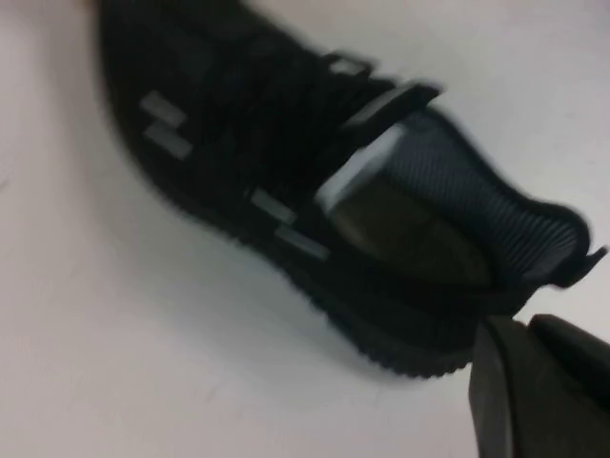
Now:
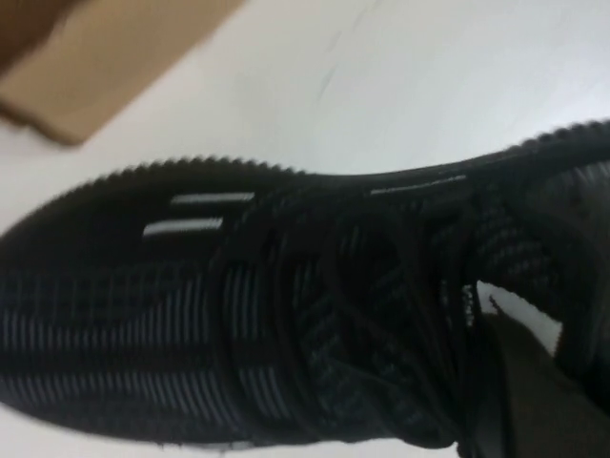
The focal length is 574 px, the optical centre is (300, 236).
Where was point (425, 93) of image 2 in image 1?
out of view
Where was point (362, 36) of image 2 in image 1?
out of view
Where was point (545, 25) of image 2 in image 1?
out of view
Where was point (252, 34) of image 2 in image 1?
out of view
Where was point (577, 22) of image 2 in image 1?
out of view
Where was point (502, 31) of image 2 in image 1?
out of view
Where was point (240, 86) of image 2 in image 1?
out of view
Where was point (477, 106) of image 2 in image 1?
out of view
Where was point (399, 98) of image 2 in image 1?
out of view
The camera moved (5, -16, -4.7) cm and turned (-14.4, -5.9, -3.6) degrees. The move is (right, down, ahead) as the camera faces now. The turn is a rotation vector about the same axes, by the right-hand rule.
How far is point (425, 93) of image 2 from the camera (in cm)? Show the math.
Match in image 1: out of view, so can't triangulate
Estimated depth ≈ 36.4 cm
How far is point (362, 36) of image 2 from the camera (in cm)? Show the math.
Match in image 1: out of view, so can't triangulate
Estimated depth ≈ 36.0 cm
